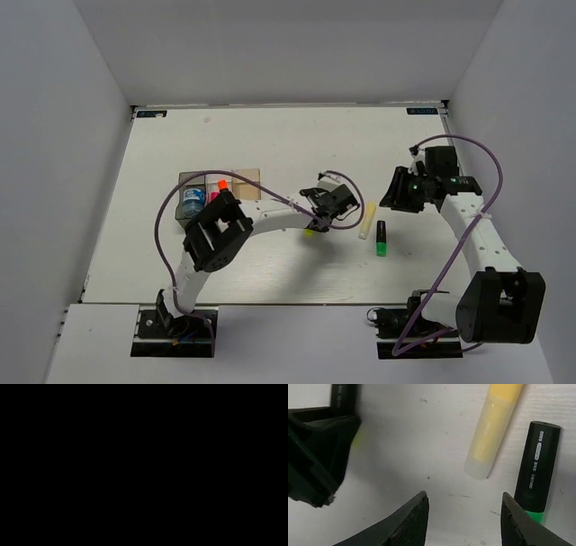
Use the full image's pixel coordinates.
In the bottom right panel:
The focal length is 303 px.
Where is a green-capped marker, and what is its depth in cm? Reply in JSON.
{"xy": [537, 463], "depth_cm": 23.7}
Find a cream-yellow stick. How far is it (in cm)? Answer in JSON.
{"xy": [500, 406], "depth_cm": 23.0}
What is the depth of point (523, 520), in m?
0.106
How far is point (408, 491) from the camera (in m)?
0.322
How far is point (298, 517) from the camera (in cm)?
42.7
